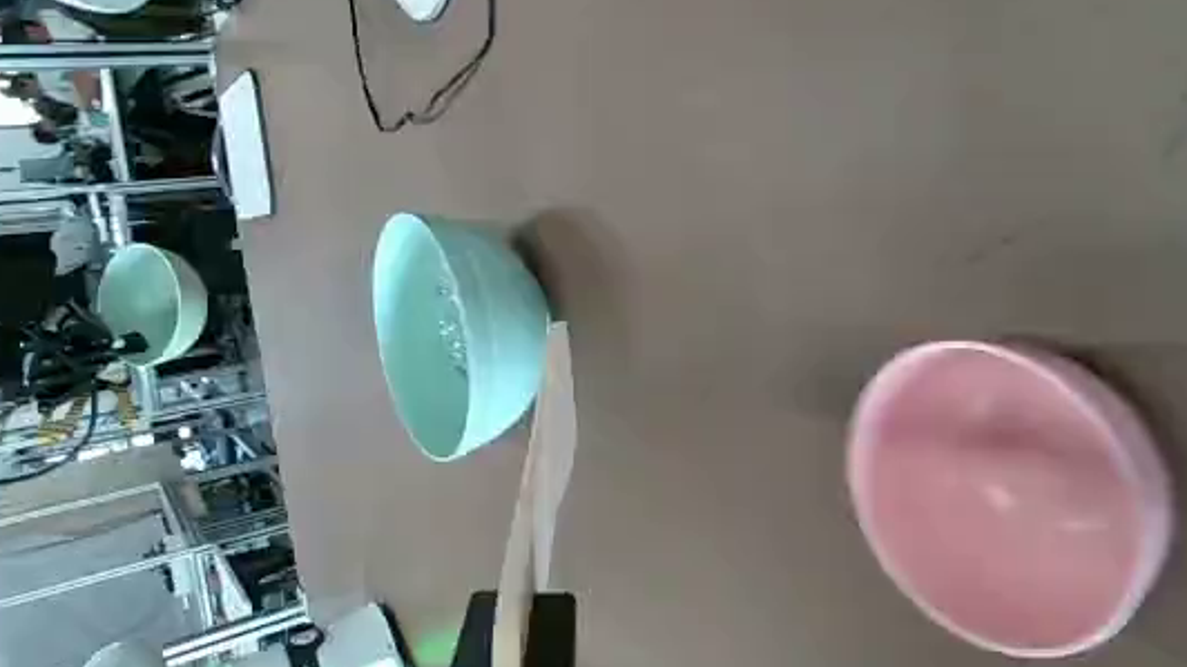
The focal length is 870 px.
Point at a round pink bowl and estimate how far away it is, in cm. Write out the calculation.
Position in the image: (1011, 494)
Opposite edges: (853, 499), (1170, 499)
Apparent size = 1170 - 853 = 317 px
Physical size: about 11.6 cm
Distance = focal length * physical size / apparent size = 870 * 11.6 / 317 = 31.8 cm
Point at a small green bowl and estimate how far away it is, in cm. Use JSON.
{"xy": [462, 311], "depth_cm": 59.8}
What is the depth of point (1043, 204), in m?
0.338
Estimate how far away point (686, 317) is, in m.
0.547
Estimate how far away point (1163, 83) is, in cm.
29.6
